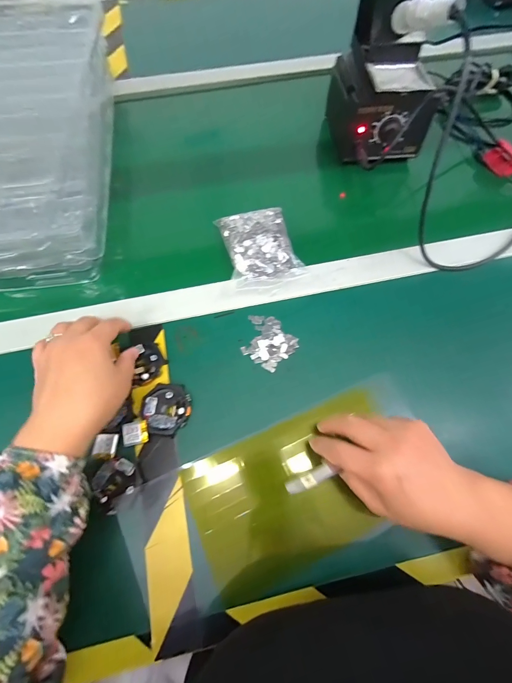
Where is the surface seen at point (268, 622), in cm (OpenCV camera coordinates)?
(0.9, 20.9, 23.8)

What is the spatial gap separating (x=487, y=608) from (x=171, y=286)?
48.7 cm

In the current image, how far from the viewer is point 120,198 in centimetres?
57.4

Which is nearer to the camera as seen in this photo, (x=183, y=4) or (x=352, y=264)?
(x=352, y=264)

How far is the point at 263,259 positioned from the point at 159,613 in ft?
1.205

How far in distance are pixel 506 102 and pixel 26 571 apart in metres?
0.921

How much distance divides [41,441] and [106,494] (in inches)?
4.03

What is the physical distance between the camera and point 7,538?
201mm

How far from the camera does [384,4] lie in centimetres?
39.2

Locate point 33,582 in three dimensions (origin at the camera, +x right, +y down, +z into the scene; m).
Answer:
(-0.145, 0.157, 0.209)

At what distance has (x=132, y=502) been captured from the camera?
0.302 metres

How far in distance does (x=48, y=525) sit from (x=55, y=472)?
3.3cm

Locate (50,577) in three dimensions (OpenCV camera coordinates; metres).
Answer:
(-0.140, 0.161, 0.219)

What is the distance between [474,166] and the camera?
0.524 metres

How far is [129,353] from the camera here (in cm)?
32.9

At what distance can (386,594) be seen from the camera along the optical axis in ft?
0.816

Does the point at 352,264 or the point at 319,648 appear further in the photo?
the point at 352,264

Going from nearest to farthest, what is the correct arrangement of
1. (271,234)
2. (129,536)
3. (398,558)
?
(129,536) < (398,558) < (271,234)

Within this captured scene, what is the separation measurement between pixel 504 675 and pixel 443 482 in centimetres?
11.4

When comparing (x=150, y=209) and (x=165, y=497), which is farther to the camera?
(x=150, y=209)

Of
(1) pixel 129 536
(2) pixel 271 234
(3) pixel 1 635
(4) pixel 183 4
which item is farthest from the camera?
(4) pixel 183 4

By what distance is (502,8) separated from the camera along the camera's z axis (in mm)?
682

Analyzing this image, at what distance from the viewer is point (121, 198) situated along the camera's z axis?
0.576 m
